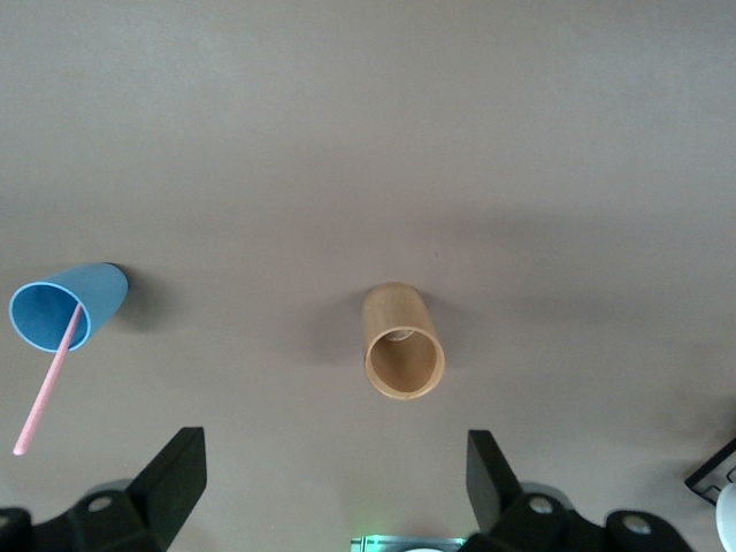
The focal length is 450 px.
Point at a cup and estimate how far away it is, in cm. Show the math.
Pixel: (63, 309)
Edges: (59, 273), (83, 342)
Apparent size = √((83 − 59)² + (342 − 273)²) = 73 px
Actual size ≈ 7.6 cm
Distance = focal length × actual size ÷ apparent size = 450 × 7.6 ÷ 73 = 46.8 cm
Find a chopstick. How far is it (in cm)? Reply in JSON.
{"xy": [50, 386], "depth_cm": 43.3}
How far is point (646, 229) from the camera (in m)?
0.530
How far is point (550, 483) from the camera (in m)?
0.655
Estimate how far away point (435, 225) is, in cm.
52.6
